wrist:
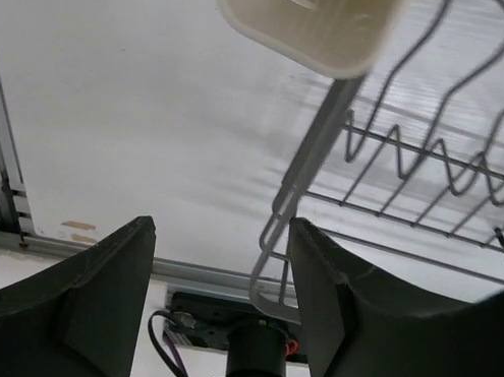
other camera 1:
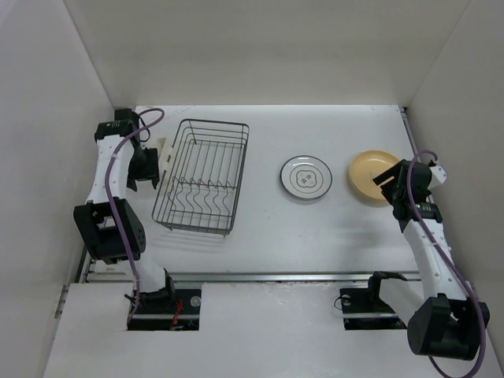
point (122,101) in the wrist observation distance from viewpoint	11 inches
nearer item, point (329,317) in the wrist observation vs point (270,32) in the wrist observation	point (329,317) in the wrist observation
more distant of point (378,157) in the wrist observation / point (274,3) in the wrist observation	point (378,157) in the wrist observation
